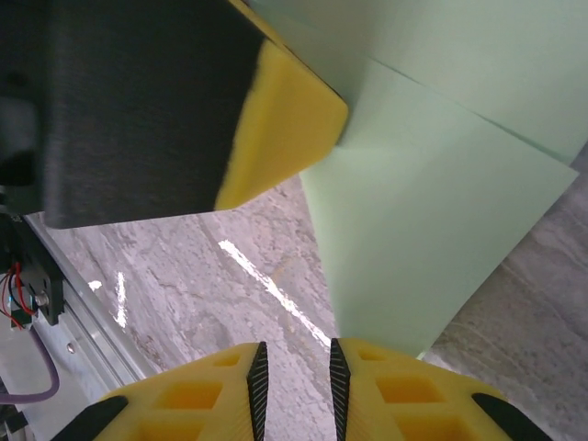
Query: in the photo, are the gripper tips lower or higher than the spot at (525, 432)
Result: higher
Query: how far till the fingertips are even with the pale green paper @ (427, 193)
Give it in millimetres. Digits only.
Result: 13
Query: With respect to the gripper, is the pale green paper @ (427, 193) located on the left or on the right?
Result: right
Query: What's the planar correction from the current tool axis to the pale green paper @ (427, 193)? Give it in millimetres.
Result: right 32, then up 40
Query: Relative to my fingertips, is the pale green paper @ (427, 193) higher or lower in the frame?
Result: higher
